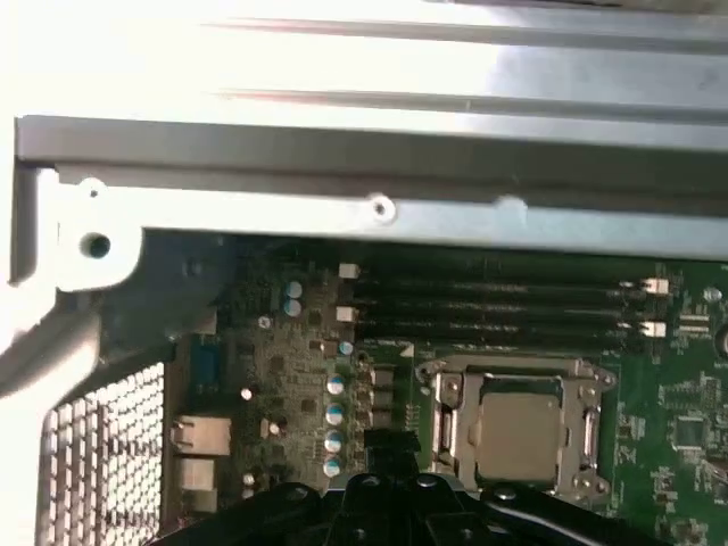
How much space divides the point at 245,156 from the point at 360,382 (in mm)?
172

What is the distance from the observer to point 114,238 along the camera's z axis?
0.263ft

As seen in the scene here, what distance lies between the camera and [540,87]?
251 millimetres

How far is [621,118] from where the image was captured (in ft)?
0.832

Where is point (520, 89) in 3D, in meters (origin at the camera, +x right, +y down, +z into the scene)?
(0.088, -0.106, 0.251)

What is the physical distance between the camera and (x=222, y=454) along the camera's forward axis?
202mm

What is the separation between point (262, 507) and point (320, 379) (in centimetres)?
12.9

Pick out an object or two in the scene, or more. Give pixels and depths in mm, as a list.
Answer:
- cpu (518, 428): 224 mm
- socket (582, 381): 226 mm

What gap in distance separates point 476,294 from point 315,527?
15.3 centimetres

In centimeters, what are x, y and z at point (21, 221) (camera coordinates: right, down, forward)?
(-6.1, -1.0, 7.9)

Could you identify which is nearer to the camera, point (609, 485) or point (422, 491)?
point (422, 491)

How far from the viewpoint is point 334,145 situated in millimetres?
77

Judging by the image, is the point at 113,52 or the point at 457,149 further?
the point at 113,52

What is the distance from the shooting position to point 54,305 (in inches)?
3.20

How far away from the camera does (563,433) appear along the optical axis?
22.5cm

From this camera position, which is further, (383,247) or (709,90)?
(709,90)

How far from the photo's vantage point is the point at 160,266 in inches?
4.70

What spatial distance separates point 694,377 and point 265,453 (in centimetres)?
22.7
